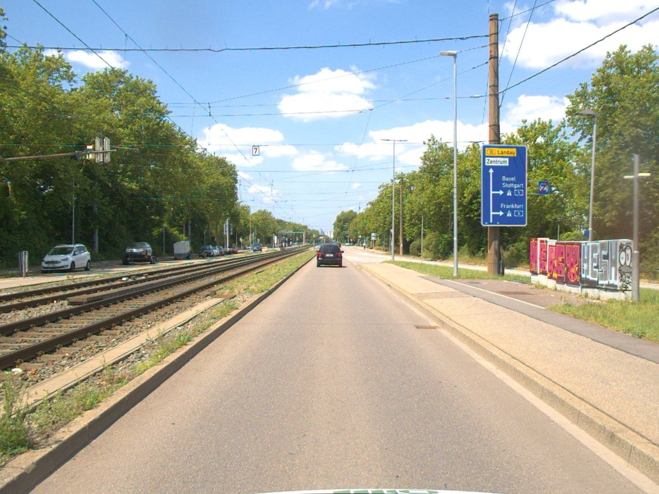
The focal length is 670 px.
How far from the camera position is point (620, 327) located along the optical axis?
33.5ft

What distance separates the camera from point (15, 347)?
10.4m

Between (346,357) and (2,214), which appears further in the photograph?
(2,214)

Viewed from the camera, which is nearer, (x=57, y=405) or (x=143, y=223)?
(x=57, y=405)

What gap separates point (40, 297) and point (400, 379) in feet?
52.1

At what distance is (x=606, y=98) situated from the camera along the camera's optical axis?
4269 centimetres

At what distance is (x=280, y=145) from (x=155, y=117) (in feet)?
146

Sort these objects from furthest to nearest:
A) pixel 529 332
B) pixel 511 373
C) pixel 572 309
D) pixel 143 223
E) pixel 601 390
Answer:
1. pixel 143 223
2. pixel 572 309
3. pixel 529 332
4. pixel 511 373
5. pixel 601 390

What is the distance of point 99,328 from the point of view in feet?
39.7

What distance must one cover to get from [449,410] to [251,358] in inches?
139

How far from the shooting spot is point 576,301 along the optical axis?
14.8 metres

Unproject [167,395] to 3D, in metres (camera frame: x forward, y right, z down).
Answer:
(6.71, -1.61, 1.41)

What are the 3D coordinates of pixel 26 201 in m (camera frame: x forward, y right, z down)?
(51.72, -23.21, -3.32)

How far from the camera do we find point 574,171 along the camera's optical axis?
51995 millimetres

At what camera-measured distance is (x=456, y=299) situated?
16474 mm

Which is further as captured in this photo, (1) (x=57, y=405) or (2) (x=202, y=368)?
(2) (x=202, y=368)

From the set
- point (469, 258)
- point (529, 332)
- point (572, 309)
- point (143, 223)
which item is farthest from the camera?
point (143, 223)

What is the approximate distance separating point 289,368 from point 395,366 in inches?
52.9

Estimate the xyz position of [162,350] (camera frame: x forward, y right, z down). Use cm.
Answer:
(829, -206, 122)

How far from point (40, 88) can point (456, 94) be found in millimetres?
30253

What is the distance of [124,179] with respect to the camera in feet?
221

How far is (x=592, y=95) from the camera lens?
4259 cm

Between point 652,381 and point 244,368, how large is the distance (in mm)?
4569
